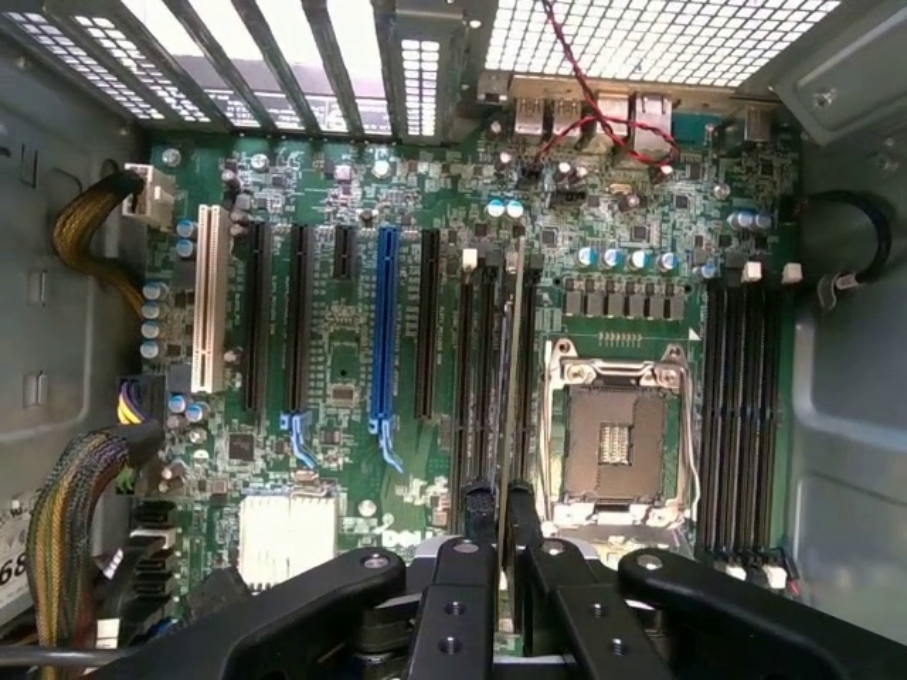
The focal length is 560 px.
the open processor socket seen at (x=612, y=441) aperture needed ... 8 centimetres
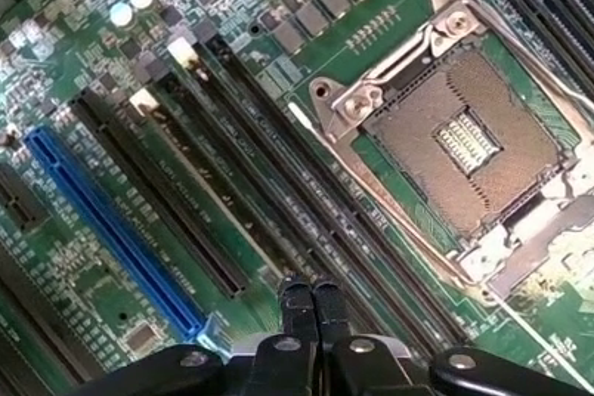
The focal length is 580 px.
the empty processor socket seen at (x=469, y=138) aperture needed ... 6 centimetres
